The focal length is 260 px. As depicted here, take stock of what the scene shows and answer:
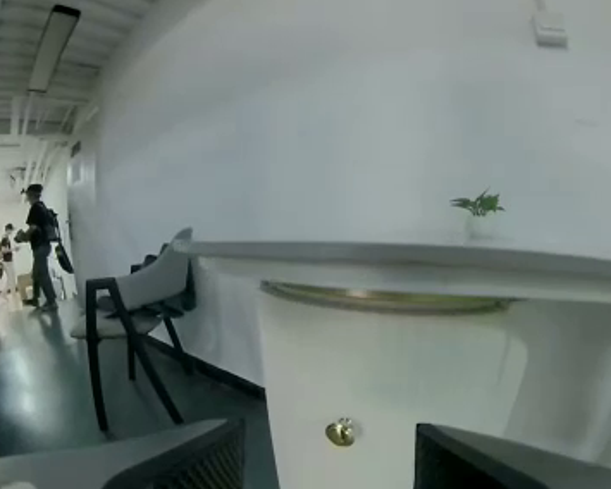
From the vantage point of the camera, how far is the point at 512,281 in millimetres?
93

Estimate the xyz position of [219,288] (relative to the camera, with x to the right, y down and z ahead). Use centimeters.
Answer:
(-38.0, 18.4, 110.5)

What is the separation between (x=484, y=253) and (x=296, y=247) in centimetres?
8.2

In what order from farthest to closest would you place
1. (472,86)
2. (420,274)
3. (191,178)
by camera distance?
(191,178) → (472,86) → (420,274)

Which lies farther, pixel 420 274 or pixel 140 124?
pixel 140 124

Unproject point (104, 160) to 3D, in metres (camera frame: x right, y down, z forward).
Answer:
(-1.602, -0.721, 1.832)

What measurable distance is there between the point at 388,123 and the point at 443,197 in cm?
25.6

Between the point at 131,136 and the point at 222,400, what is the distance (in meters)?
1.672

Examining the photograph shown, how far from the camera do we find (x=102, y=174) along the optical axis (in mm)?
1857

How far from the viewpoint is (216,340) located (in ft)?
3.794

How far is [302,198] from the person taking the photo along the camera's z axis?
84.7cm

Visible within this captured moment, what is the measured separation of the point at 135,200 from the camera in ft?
4.947

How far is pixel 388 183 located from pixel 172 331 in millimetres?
1221

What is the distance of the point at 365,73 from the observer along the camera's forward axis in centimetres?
71.0

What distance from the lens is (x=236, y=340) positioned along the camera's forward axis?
3.518ft

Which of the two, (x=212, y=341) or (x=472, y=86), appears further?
(x=212, y=341)

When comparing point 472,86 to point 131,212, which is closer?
point 472,86

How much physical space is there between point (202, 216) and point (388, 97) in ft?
2.832

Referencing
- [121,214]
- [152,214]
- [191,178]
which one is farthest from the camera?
[121,214]

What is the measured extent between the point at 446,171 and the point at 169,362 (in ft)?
5.306

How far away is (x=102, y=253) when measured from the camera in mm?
1938

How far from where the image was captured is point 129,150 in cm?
154.1

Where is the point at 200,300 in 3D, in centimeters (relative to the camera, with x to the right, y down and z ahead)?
(-50.9, 25.6, 119.1)
